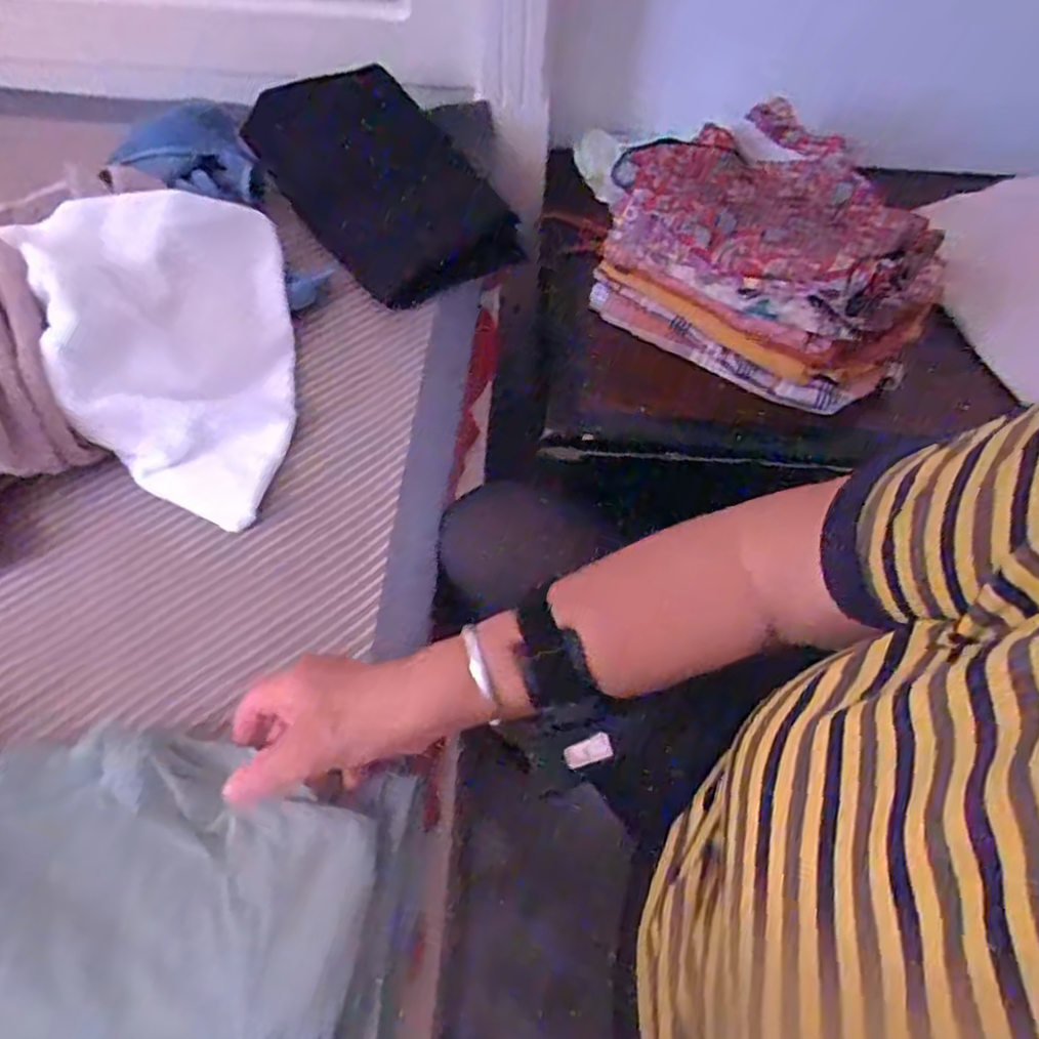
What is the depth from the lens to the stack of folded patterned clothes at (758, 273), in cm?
72.0
